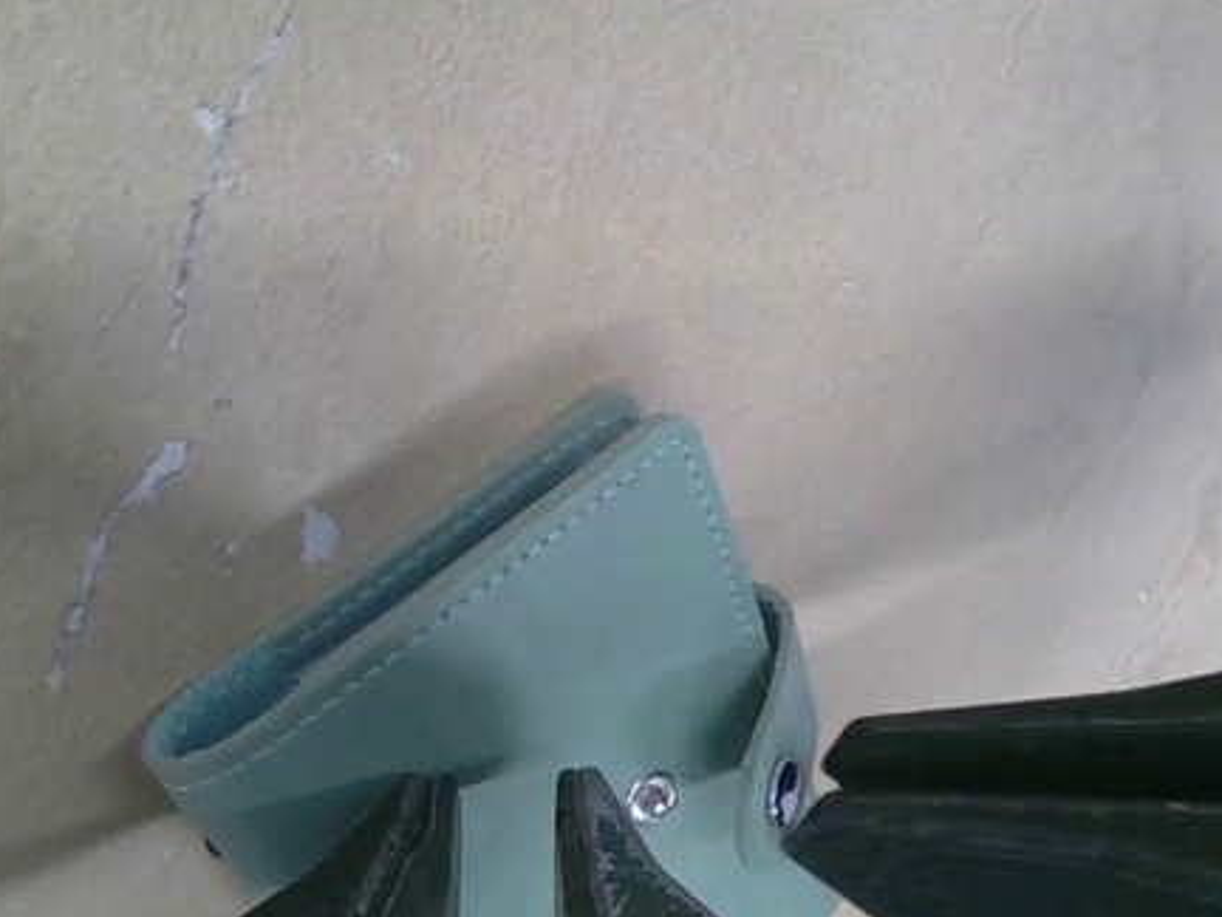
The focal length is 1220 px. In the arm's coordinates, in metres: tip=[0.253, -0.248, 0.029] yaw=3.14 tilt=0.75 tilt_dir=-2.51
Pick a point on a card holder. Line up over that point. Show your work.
Card holder: at (553, 638)
Spot straight below the gripper: (474, 774)
Gap right in the picture ~ 0.011 m
Gap up in the picture ~ 0.016 m
Picture right, in the arm's axes = (cos(yaw), sin(yaw)) = (cos(3.14), sin(3.14)) = (-1.000, 0.002)
Picture up, in the arm's axes = (-sin(yaw), cos(yaw)) = (-0.002, -1.000)
Move = gap right * picture right + gap up * picture up = 0.011 * (-1.000, 0.002) + 0.016 * (-0.002, -1.000) = (-0.011, -0.016) m
Goal = tip + move = (0.253, -0.248) + (-0.011, -0.016) = (0.242, -0.264) m
Length of the move = sqrt((-0.011)**2 + (-0.016)**2) = 0.019 m
Lined up already (within 0.02 m)? 0.019 < 0.02, so yes
